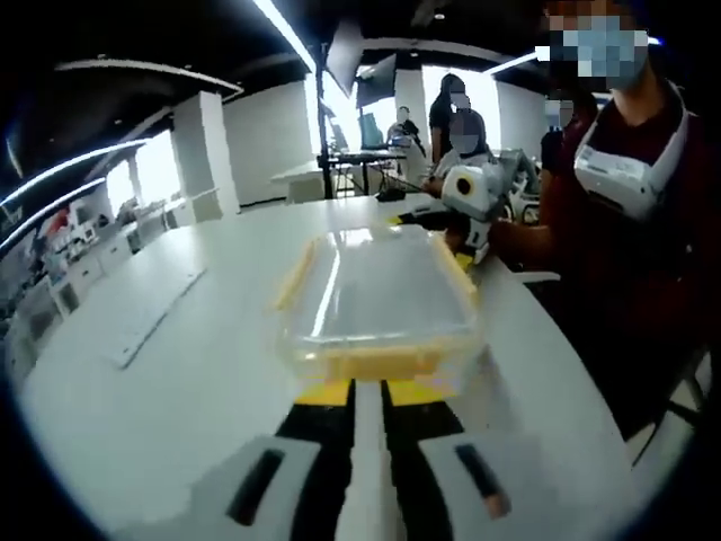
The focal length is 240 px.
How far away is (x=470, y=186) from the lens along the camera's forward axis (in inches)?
11.38

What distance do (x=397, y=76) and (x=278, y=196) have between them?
3.630 metres

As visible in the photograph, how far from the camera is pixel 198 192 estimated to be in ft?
11.321

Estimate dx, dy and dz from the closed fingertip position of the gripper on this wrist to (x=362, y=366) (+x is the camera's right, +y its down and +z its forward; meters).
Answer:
(0.001, 0.005, 0.002)

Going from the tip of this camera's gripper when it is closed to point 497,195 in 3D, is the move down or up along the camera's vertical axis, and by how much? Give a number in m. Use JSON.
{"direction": "up", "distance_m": 0.156}

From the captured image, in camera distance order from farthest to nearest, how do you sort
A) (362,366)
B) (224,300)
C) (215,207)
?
(215,207) → (224,300) → (362,366)

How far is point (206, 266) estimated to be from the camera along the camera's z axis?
1.473 feet

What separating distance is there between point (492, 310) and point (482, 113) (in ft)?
17.719

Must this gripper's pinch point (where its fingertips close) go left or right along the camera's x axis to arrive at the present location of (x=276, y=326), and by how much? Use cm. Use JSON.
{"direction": "left", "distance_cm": 10.7}

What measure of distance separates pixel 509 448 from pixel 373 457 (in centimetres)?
13.4

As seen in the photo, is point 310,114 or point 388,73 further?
point 310,114

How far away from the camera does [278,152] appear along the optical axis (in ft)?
13.897

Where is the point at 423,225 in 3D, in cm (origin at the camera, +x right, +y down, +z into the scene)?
(8.4, -6.2, 33.1)

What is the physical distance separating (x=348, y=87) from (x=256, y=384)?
123.9cm

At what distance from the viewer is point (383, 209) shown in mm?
667

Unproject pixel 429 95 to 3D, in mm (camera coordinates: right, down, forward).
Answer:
(1324, -3538, 3745)

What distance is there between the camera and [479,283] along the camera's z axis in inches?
12.29

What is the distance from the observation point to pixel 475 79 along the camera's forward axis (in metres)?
3.385

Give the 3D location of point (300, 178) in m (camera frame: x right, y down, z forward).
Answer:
(-0.603, -0.844, 2.049)

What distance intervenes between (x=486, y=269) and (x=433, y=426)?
329 millimetres

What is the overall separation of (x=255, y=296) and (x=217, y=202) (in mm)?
4170

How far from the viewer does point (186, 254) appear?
544 millimetres

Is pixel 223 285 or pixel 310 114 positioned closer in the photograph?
pixel 223 285

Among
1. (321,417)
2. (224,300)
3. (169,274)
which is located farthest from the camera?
(169,274)

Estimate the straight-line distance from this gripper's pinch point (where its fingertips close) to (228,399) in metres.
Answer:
0.163

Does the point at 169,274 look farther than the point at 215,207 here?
No

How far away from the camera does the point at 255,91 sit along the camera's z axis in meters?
3.521
